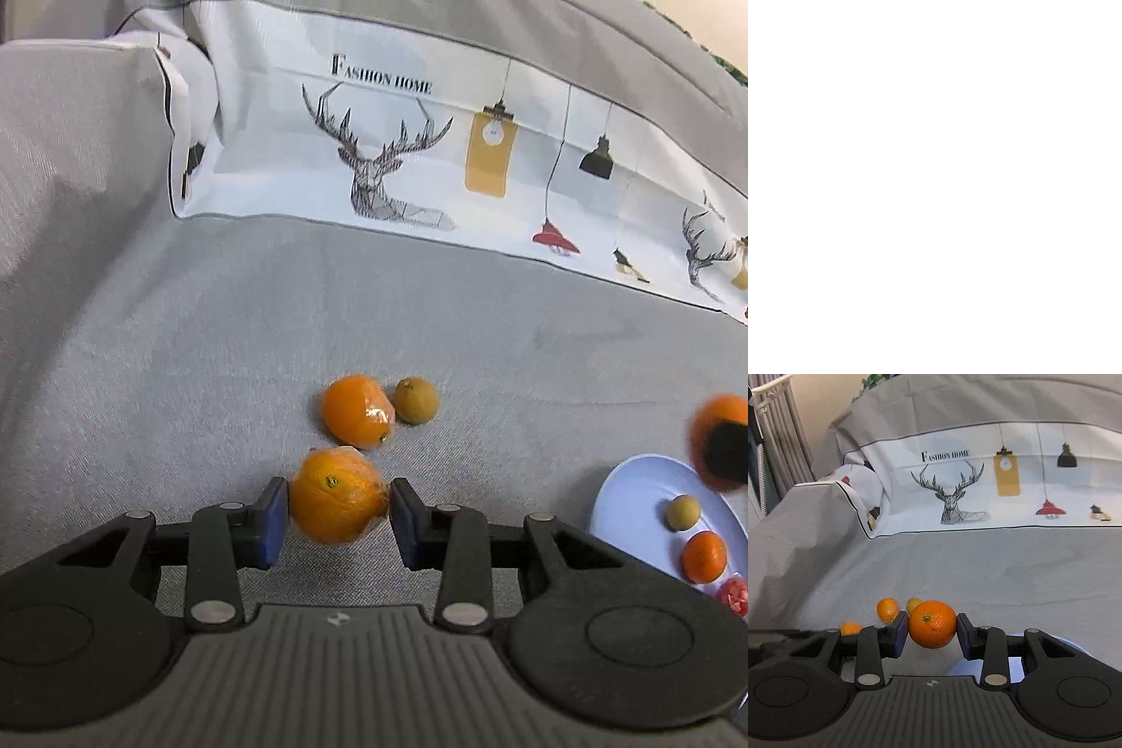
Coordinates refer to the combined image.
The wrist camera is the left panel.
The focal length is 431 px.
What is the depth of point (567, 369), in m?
0.327
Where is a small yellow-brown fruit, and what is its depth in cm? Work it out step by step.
Location: (416, 400)
Edge pixels: (408, 377), (425, 423)
Apparent span = sqrt((425 - 408)^2 + (423 - 377)^2) = 49 px
Actual span: about 2.9 cm
Distance = focal length * actual span / apparent span = 431 * 2.9 / 49 = 25.5 cm
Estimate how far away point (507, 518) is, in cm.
22.2
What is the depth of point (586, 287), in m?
0.439
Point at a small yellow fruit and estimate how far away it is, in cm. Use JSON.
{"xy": [682, 511], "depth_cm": 21.8}
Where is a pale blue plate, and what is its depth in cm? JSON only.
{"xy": [623, 488], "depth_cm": 23.2}
